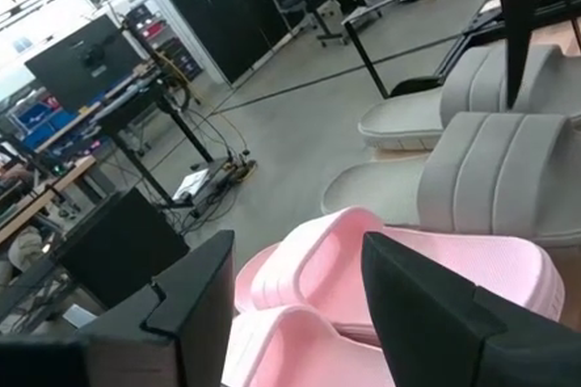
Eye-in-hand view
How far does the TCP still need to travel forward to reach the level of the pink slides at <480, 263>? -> I'd say 12.7 cm.
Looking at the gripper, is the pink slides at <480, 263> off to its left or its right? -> It's right for the pink slides at <480, 263>.
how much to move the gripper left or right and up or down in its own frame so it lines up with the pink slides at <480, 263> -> Go 12.3 cm right and 8.3 cm down.
